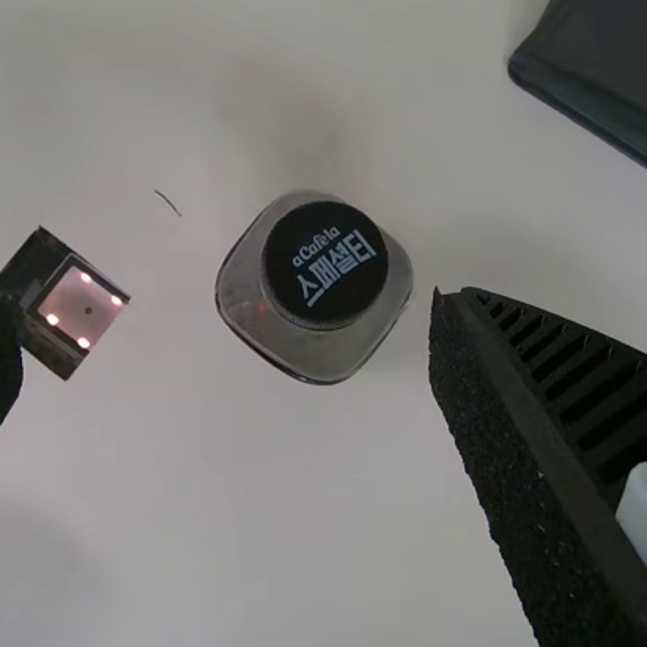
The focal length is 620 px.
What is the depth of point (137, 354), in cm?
34.7
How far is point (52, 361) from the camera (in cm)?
34.7
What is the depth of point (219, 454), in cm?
33.7
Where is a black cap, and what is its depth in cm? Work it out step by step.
Position in the image: (325, 262)
Opposite edges: (325, 202), (325, 328)
Size in the image = 328 − 202 = 126 px
Real size ≈ 3.9 cm
Depth = focal length × real size ÷ size in the image = 620 × 3.9 ÷ 126 = 19.2 cm
